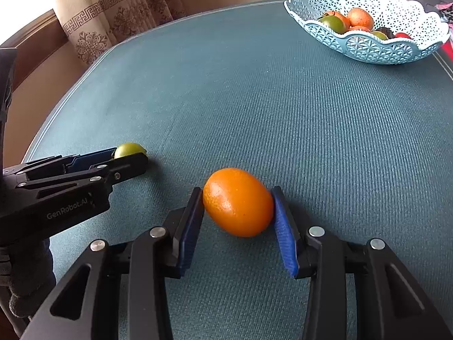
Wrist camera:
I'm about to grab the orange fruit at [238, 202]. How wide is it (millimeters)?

42 mm

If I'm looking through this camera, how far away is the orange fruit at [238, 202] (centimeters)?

10.1 cm

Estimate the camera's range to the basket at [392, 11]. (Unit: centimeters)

20.9 cm

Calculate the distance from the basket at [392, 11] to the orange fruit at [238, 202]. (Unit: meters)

0.351 m

